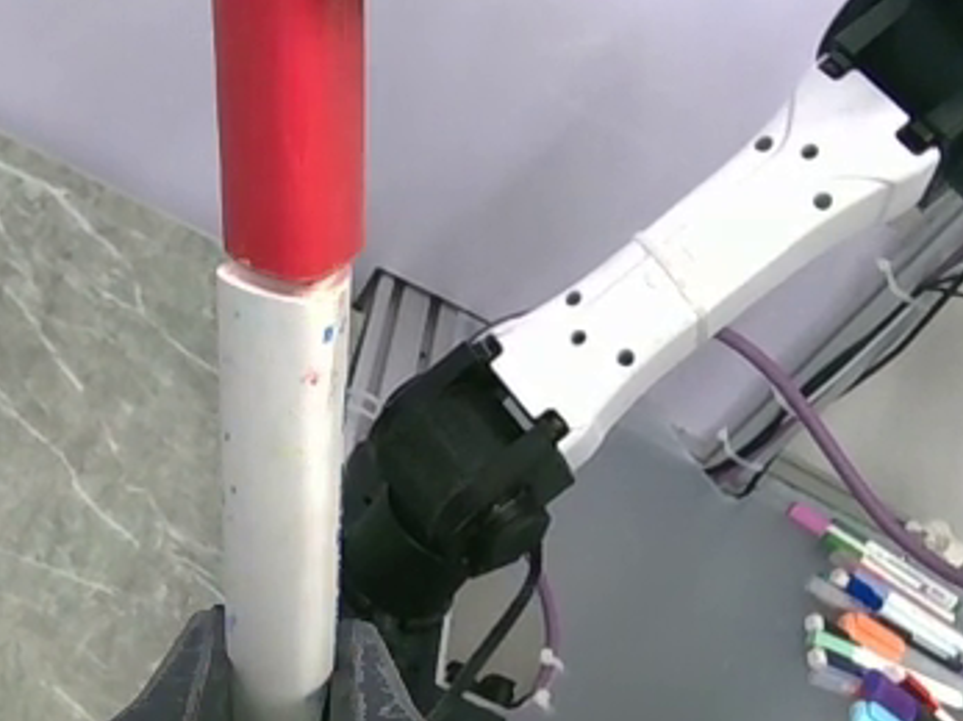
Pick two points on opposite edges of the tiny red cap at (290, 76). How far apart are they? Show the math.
Physical size ≈ 1.1 cm
Edges: (218, 78), (362, 75)
Apparent size = √((362 − 218)² + (78 − 75)²) = 144 px
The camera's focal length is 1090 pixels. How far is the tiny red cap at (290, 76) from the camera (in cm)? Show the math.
Depth = focal length × physical size ÷ apparent size = 1090 × 1.1 ÷ 144 = 8.3 cm
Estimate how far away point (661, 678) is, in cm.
63.8
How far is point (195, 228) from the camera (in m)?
0.73
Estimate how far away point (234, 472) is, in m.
0.11
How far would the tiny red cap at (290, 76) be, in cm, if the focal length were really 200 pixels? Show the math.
Depth = focal length × physical size ÷ apparent size = 200 × 1.1 ÷ 144 = 1.5 cm
